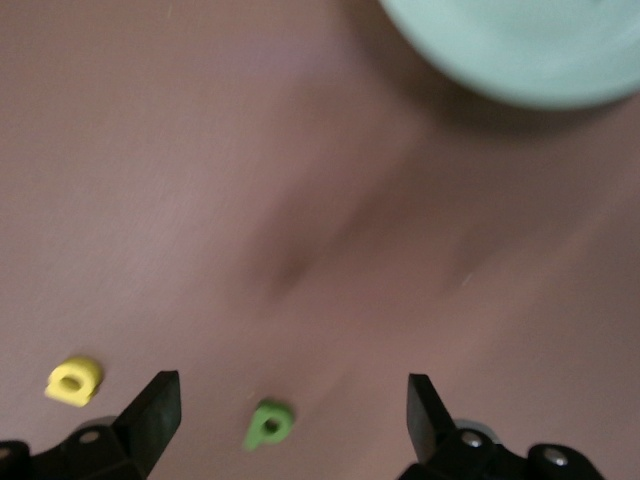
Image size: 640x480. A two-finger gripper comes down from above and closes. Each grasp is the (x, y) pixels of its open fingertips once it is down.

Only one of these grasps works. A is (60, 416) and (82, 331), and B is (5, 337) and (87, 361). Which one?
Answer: A

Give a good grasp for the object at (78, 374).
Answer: [[39, 362], [117, 391]]

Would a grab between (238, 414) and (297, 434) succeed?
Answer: Yes

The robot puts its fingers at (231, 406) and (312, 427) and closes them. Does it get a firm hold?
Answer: Yes

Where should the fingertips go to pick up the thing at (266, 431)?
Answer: [[233, 417], [304, 434]]

